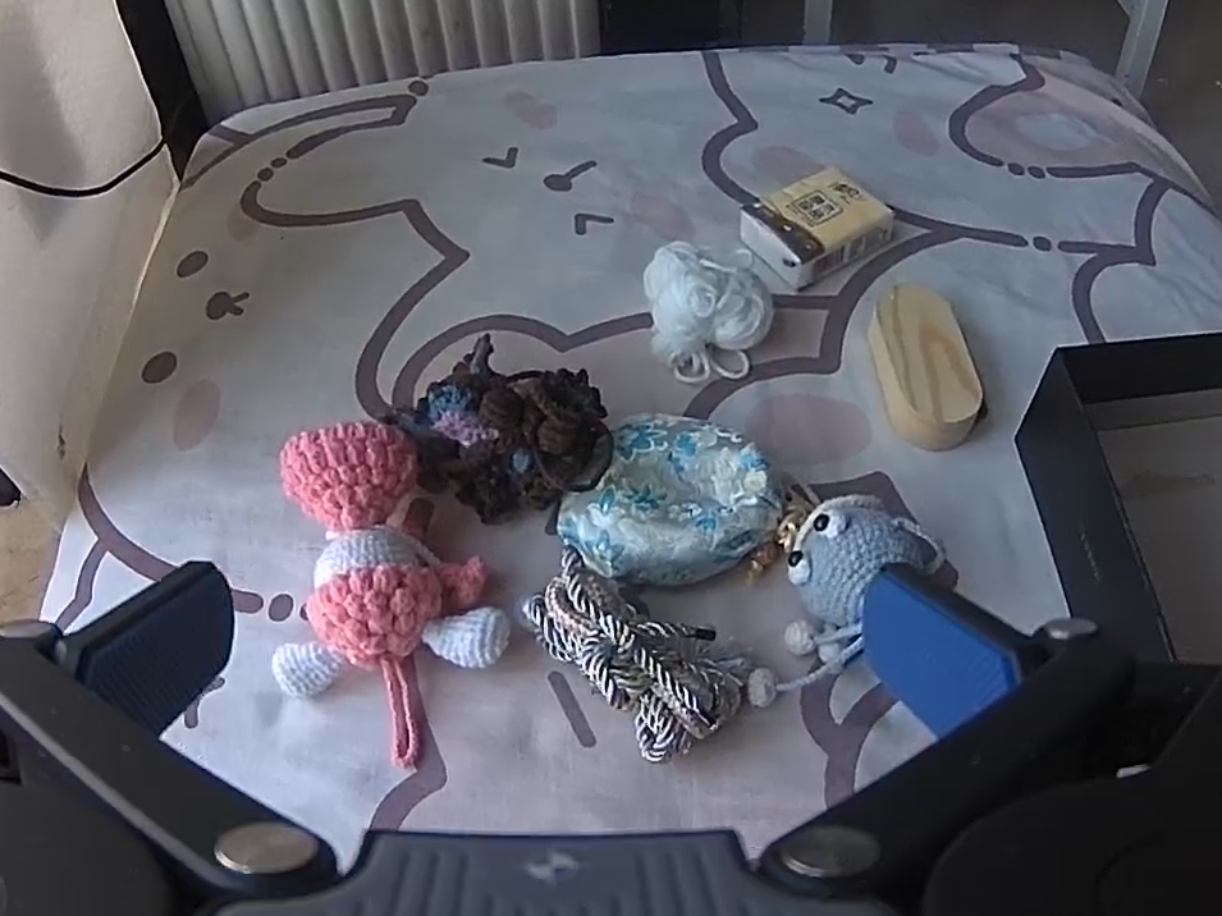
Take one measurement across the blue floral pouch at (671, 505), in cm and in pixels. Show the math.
Actual span ≈ 7.2 cm
Opposite edges: (611, 462), (743, 557)
Span in pixels = √((743 − 611)² + (557 − 462)²) = 163 px
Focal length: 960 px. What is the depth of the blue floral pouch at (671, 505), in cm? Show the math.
Distance from the camera = focal length × actual span ÷ span in pixels = 960 × 7.2 ÷ 163 = 42.4 cm
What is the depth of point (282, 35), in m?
0.717
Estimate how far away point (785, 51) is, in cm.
67.4
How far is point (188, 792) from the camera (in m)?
0.066
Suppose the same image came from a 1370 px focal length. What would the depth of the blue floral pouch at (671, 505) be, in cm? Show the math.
Distance from the camera = focal length × actual span ÷ span in pixels = 1370 × 7.2 ÷ 163 = 60.5 cm
